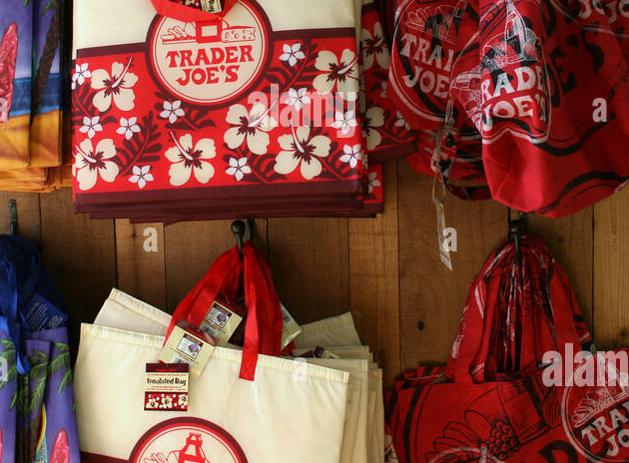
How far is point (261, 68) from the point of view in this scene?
1410mm

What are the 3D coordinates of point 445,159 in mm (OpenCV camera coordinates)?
(227, -126, 1466)

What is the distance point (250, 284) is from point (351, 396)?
10.6 inches

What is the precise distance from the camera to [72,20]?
1.56m

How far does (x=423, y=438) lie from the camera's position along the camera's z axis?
1.62 m

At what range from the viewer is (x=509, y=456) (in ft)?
5.14

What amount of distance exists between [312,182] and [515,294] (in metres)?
0.46

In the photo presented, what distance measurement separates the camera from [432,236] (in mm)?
1657

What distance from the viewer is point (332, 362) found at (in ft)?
5.05

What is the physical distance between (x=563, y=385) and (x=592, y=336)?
126mm

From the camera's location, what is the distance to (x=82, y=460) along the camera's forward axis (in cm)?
156

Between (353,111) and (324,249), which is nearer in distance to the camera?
(353,111)

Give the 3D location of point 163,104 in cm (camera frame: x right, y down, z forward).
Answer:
(-26, -22, 143)

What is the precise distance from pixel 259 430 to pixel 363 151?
20.3 inches

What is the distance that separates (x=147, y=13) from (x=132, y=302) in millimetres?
544

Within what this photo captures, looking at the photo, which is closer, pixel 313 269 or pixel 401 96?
pixel 401 96

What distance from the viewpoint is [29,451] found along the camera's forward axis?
156cm

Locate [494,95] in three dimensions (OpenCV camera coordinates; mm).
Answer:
(274, -208, 1284)

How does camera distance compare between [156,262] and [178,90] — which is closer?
[178,90]

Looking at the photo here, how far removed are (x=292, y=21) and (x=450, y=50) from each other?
274 mm

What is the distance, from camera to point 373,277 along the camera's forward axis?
5.52 feet
